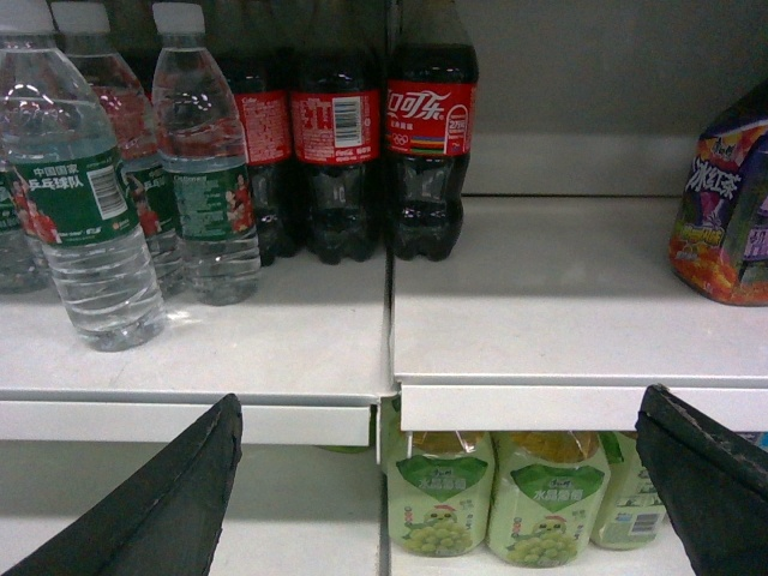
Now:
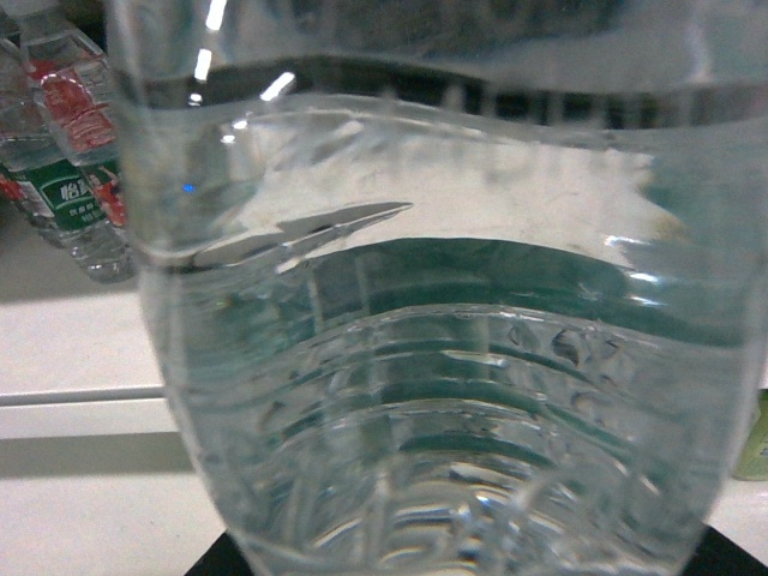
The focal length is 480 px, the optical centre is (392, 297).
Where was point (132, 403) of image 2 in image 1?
[0, 404]
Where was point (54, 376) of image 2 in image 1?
out of view
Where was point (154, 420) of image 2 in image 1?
[21, 424]
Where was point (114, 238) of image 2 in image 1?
[21, 246]
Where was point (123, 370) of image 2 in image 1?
out of view
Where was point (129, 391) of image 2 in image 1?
out of view
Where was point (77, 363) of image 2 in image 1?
out of view
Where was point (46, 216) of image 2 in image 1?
out of view
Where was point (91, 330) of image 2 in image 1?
out of view
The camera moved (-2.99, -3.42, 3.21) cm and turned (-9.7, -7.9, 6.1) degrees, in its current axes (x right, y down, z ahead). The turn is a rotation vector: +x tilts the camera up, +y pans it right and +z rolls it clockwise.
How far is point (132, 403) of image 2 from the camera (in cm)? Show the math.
Match in image 1: (0, 404)
Lens distortion: small
Without the rotation = (0, 404) rotated by (9.7, 7.9, -6.1) degrees = (116, 348)
Parallax in y = 348 - 403 = -55 px
Pixels from centre = 348 - 297 = 51 px
Depth = (focal length * move down - pixels from centre * move ahead) / parallax = (480 * (-3.42) - 51 * 3.21) / (-55) = (-1641.6 - 163.71) / (-55) = -1805.31 / (-55) = 32.8 cm
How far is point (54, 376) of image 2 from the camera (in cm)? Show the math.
Match in image 1: out of view, so can't triangulate
Estimated depth ~ 35.2 cm
